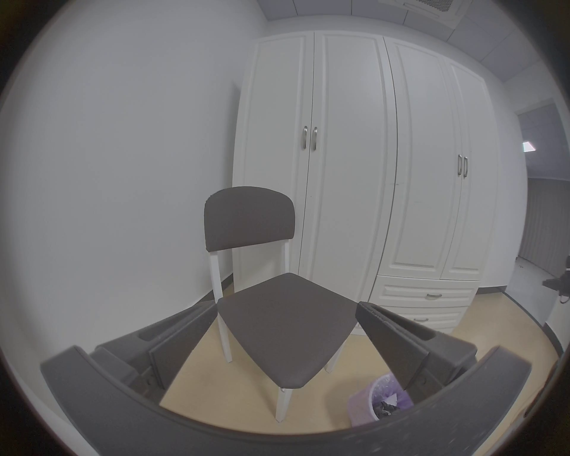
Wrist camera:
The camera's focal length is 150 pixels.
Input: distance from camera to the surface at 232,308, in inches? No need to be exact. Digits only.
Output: 17
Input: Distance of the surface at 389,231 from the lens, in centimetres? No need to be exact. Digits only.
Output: 63
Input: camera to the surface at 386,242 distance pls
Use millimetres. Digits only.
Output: 642
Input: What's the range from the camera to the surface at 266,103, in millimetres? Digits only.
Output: 650
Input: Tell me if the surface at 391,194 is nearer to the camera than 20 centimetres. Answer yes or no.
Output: No
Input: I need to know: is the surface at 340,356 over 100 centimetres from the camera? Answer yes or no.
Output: No
